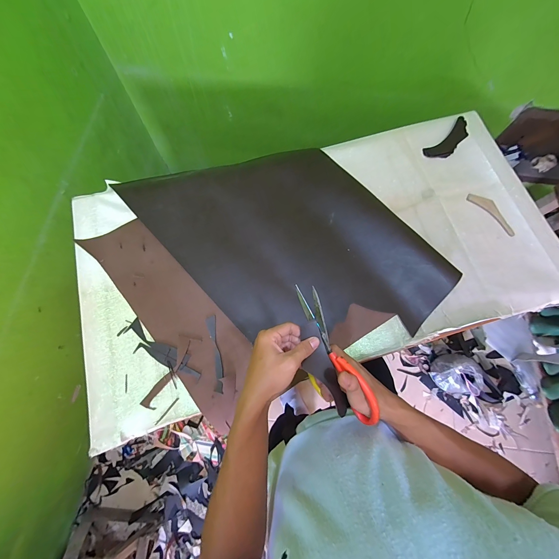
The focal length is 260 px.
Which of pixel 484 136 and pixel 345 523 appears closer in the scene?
pixel 345 523

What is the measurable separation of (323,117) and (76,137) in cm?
93.0

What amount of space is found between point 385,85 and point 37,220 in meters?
1.311

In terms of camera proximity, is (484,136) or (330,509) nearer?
(330,509)

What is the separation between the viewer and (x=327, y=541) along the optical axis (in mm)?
217

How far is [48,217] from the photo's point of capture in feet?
2.706

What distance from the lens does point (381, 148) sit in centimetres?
77.4

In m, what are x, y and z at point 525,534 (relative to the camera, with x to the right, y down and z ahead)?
(0.178, 0.185, 0.192)

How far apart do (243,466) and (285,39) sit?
4.009 ft

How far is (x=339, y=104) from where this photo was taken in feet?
3.641

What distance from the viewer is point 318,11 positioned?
0.877 metres

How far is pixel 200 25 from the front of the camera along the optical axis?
0.899 meters

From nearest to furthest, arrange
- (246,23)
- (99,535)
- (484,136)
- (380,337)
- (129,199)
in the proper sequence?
1. (380,337)
2. (129,199)
3. (484,136)
4. (246,23)
5. (99,535)

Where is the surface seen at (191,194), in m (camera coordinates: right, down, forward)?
(-0.238, -0.229, 0.714)

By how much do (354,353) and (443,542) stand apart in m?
0.407

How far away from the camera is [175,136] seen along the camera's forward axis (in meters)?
1.310

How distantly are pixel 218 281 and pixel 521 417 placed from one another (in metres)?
1.564

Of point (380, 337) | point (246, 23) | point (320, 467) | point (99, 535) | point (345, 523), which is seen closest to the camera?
point (345, 523)

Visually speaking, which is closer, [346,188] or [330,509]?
[330,509]

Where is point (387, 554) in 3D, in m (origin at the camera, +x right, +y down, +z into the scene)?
(0.081, 0.206, 0.198)

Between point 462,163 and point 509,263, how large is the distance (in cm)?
31.5

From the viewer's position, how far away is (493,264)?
676mm

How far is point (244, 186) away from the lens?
2.412 ft
